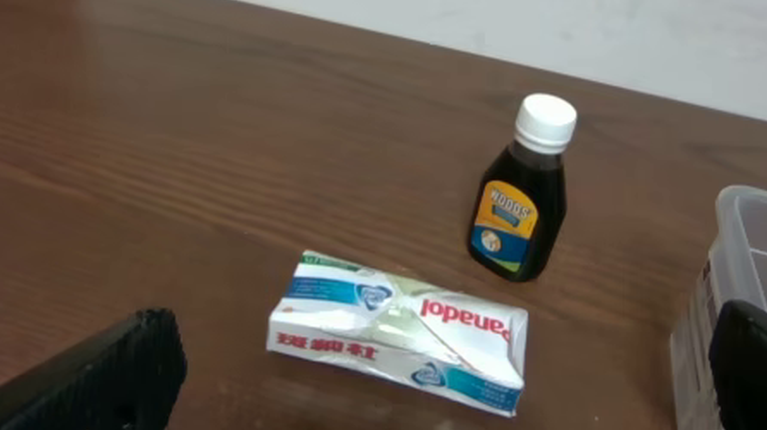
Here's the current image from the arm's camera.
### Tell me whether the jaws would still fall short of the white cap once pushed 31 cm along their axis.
No

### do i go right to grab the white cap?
Yes

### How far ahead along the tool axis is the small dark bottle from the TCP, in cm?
19.3

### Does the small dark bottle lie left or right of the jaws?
right

